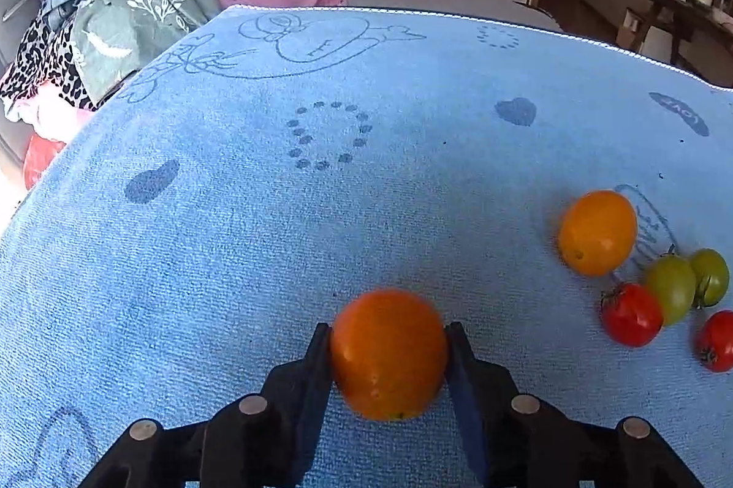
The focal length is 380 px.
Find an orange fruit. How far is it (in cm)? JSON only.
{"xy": [387, 354], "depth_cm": 10.0}
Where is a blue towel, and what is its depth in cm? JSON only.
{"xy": [271, 213], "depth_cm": 17.0}
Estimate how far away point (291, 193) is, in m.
0.18
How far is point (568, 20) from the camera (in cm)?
301.1
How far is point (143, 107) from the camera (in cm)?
22.9
